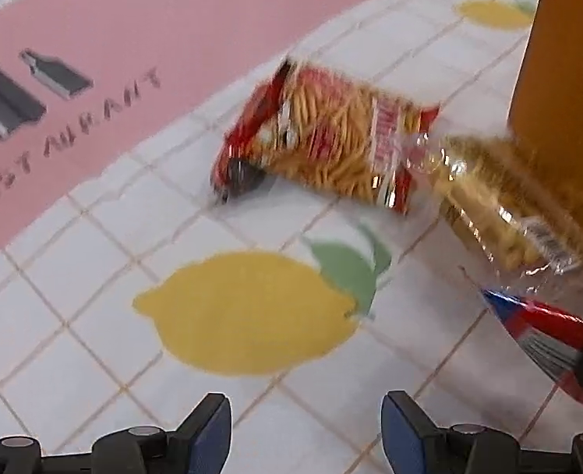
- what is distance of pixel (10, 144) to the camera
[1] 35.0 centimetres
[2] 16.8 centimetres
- 1
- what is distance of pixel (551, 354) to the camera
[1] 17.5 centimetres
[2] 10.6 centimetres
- 1
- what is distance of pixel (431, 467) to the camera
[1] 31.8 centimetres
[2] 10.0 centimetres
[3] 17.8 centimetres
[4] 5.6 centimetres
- 2
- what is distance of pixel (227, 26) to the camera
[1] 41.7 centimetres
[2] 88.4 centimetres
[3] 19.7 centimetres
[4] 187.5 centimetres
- 1
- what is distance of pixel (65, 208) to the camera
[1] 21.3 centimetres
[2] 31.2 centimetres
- 2
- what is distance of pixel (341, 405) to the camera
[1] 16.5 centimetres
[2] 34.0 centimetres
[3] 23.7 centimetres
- 3
